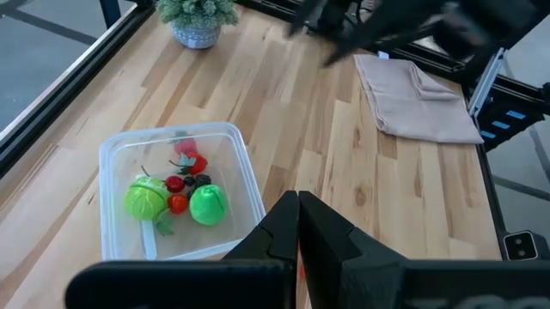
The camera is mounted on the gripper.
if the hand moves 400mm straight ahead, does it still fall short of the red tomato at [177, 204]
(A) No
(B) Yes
(A)
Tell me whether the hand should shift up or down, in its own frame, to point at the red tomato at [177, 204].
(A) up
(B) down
(B)
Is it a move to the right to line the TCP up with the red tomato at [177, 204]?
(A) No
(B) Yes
(A)
